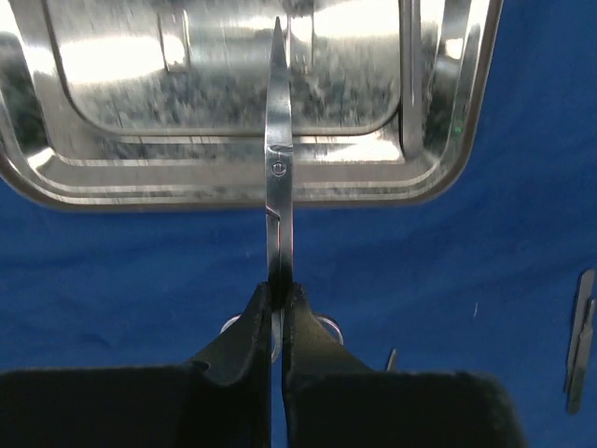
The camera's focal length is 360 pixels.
- What depth would a depth sensor at the camera report for the steel tray @ <233, 183>, in cm?
- 20.1cm
- Estimate the camera's range to point <432, 55>. Report lengths in cm.
- 18.4cm
- Check whether the distance from the camera to point <520, 163> exceeds 48cm.
- no
- How far off is point <440, 111> from whoever took this picture, in cm?
- 19.5cm
- Could you estimate how far point <187, 121> is from the camera, in cm?
- 18.6cm
- What depth does the camera see point <244, 145> at, in cm?
- 19.4cm
- How far do you reckon the steel tray @ <233, 183> is from point <244, 145>, in cm?
- 2.2cm
